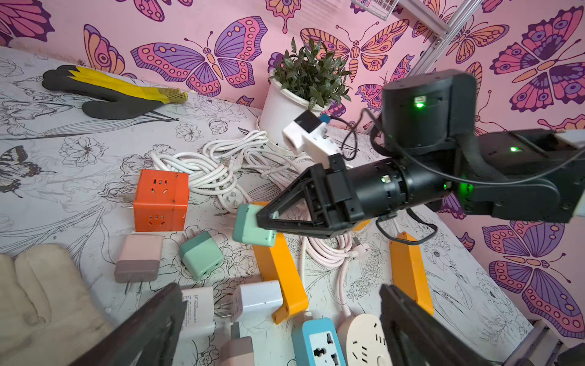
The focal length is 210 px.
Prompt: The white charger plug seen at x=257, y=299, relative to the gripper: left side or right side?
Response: left

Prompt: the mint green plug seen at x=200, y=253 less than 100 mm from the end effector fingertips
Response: Nope.

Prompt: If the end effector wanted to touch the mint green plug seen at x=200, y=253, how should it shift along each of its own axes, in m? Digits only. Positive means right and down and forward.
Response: [-0.107, 0.111, 0.134]

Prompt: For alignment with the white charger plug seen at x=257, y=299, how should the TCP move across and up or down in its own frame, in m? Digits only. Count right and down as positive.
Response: [-0.030, 0.132]

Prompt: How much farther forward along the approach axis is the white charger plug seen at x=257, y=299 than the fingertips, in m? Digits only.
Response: 0.089

